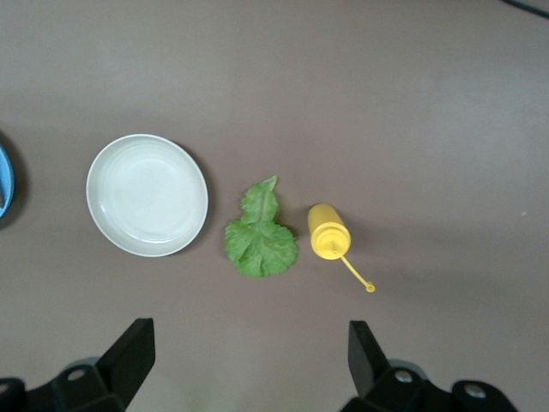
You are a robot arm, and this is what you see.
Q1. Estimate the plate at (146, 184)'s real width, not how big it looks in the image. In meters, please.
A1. Roughly 0.197 meters

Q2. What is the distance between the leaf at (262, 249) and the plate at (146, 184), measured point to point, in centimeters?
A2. Roughly 21.8 centimeters

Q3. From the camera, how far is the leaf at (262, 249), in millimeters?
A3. Roughly 547 millimeters

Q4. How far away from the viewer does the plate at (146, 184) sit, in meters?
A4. Roughly 0.544 meters

